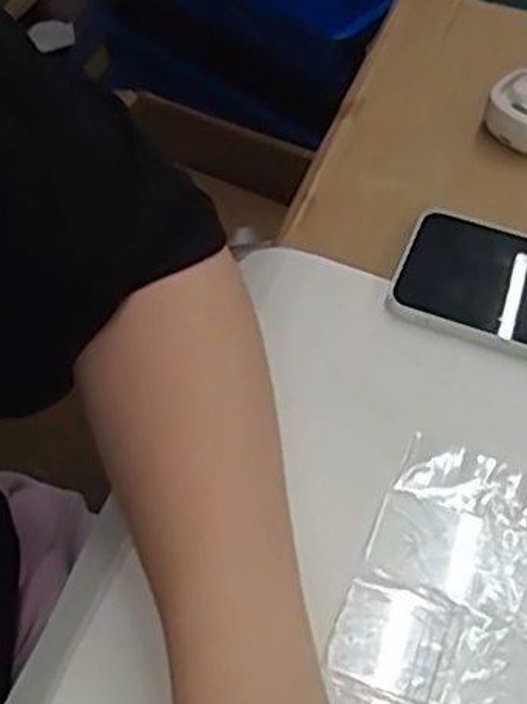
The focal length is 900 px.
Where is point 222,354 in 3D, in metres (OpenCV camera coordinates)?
(-0.017, 0.001, 0.383)

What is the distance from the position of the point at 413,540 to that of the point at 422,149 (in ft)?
0.84

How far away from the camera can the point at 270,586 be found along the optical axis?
1.131 feet

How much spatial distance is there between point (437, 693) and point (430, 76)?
0.40 m

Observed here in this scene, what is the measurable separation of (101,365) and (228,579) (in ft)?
0.32

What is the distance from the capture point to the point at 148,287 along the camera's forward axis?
0.37 meters

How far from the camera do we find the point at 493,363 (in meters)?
0.45

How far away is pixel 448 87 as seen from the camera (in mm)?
583

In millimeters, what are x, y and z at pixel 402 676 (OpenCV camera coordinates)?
(57, 133, 373)

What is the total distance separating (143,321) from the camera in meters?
0.37

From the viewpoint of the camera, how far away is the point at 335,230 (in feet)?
1.66

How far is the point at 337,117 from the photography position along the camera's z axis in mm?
575

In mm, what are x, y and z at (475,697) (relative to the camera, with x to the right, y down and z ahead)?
(86, 140, 367)

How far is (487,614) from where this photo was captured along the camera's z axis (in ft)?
1.26

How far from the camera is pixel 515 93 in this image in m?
0.54

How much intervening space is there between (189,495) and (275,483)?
39 millimetres

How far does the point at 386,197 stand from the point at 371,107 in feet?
0.29

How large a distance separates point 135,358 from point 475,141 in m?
0.30

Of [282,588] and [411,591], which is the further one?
[411,591]
